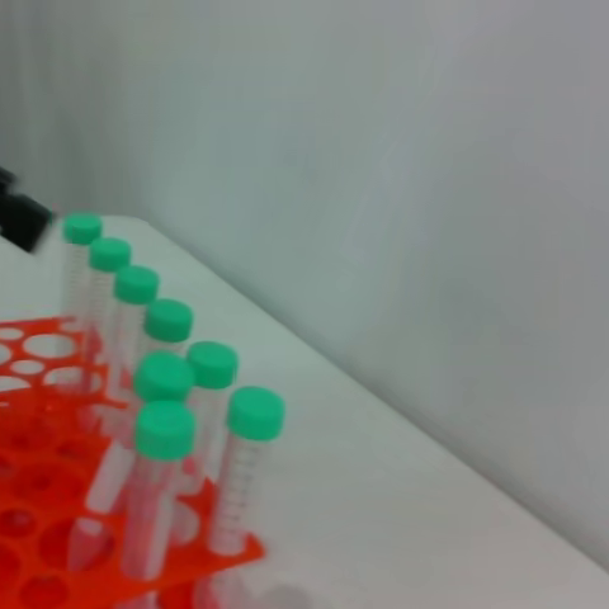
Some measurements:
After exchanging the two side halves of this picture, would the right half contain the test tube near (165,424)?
Yes
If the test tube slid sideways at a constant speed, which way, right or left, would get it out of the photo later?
Right
